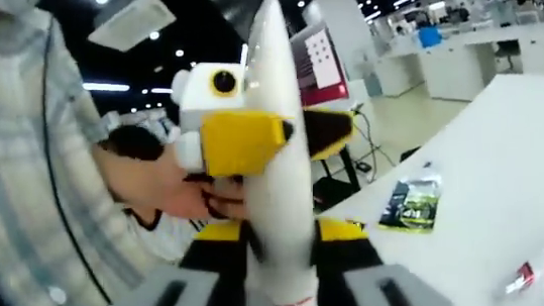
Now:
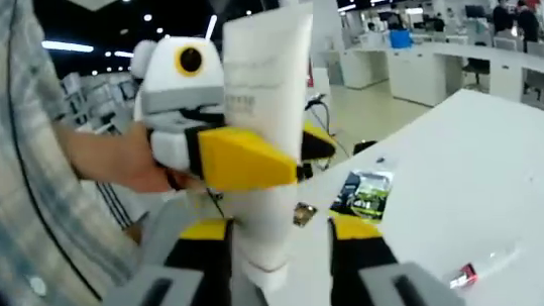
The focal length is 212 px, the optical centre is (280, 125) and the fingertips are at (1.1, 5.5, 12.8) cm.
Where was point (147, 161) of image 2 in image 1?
[180, 177]
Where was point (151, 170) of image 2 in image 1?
[185, 189]
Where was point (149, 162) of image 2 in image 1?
[181, 178]
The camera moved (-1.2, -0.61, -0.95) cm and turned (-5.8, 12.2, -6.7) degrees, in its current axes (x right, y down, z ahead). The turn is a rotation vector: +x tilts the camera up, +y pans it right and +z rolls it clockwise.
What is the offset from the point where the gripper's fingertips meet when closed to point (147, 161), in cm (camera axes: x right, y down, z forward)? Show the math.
In image 1: (180, 177)
Lens distortion: too large to triangulate
Estimated depth: about 16.8 cm
Right of the camera: about -12.4 cm
Down from the camera: about 3.3 cm
From the fingertips = (right, down, depth) - fingertips = (-12.4, 3.3, 16.8) - (1.1, 5.5, 12.8) = (-13.5, -2.2, 4.0) cm
Between the fingers? no
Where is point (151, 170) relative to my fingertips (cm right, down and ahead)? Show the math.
In image 1: (185, 189)
Lens distortion: too large to triangulate
Estimated depth: about 17.6 cm
Right of the camera: about -12.6 cm
Down from the camera: about 4.3 cm
From the fingertips = (right, down, depth) - fingertips = (-12.6, 4.3, 17.6) - (1.1, 5.5, 12.8) = (-13.7, -1.2, 4.8) cm
Between the fingers? no
